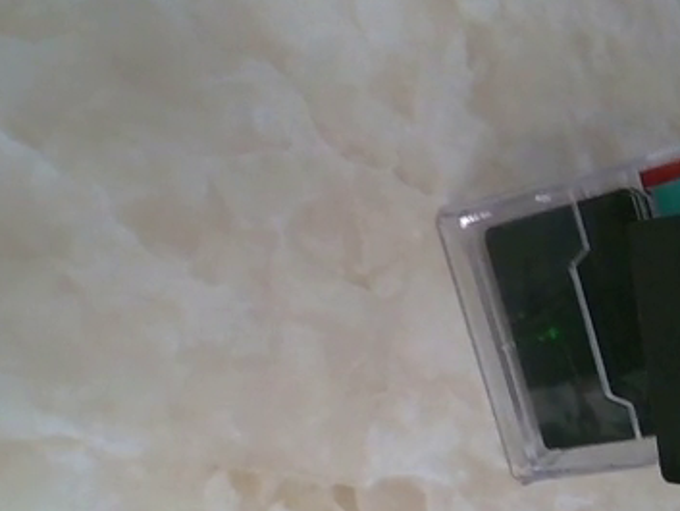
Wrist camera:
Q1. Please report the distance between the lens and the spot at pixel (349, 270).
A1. 0.251 m

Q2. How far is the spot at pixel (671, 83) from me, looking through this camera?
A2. 0.398 m

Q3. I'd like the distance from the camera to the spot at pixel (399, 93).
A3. 0.279 m

